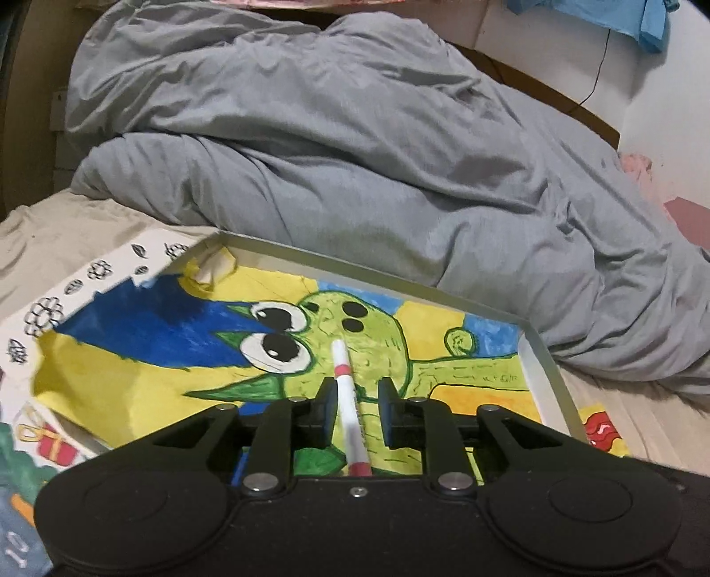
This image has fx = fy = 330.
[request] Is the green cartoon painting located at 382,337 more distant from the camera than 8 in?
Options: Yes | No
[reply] Yes
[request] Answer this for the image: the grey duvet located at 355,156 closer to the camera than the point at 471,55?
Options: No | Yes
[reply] Yes
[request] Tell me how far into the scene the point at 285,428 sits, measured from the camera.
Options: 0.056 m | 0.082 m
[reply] 0.082 m
